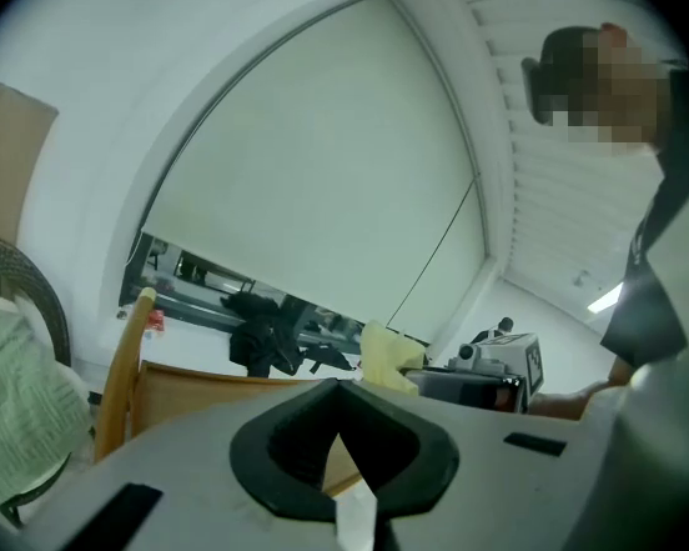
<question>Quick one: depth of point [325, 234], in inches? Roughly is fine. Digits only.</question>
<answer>36</answer>
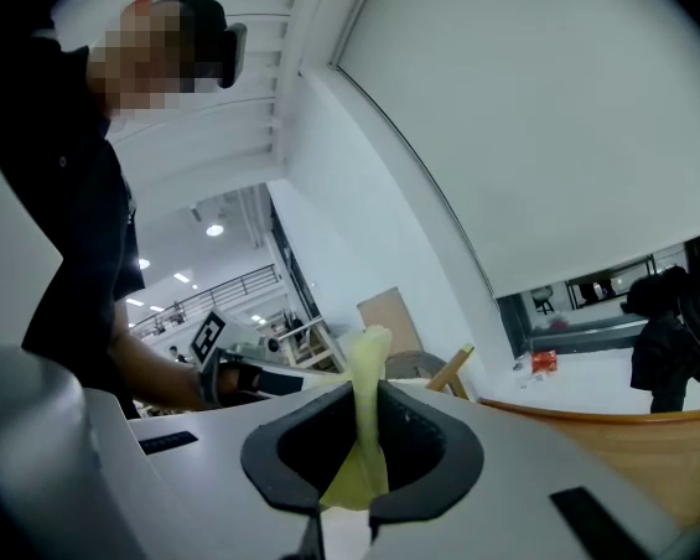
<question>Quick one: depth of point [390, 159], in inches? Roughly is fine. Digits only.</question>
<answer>29</answer>
